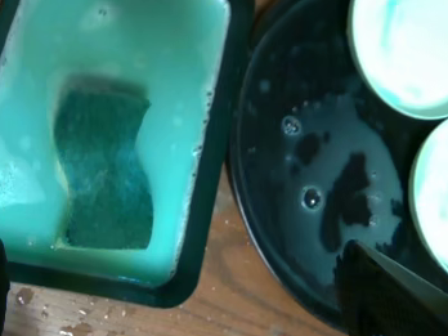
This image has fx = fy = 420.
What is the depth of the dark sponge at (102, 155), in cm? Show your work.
Physical span ≈ 12.3 cm
Edges: (101, 85), (105, 248)
Span in the image = √((105 − 101)² + (248 − 85)²) = 163 px
Depth = focal length × physical span ÷ span in the image = 420 × 12.3 ÷ 163 = 31.7 cm
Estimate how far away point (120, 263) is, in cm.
31.9
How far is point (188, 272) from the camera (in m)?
0.33
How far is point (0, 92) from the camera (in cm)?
30.9
